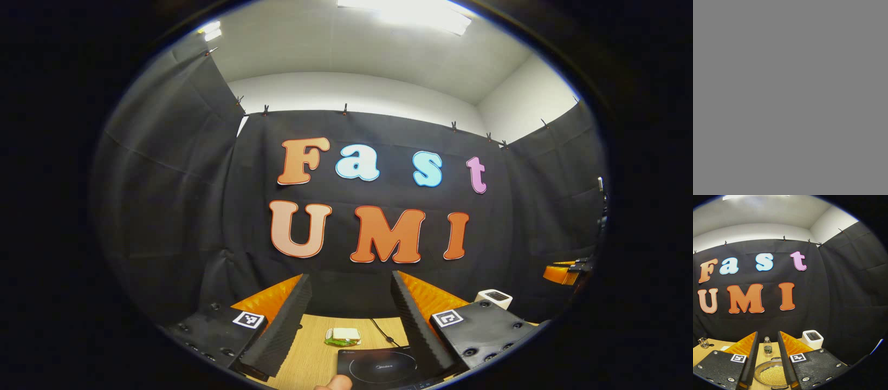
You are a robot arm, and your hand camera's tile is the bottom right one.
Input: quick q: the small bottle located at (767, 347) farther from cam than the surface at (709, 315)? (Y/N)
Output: N.
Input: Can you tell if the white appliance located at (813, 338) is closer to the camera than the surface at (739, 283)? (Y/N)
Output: Y.
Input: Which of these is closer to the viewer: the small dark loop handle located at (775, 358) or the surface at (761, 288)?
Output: The small dark loop handle located at (775, 358), it seems.
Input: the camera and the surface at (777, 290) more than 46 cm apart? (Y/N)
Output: Y.
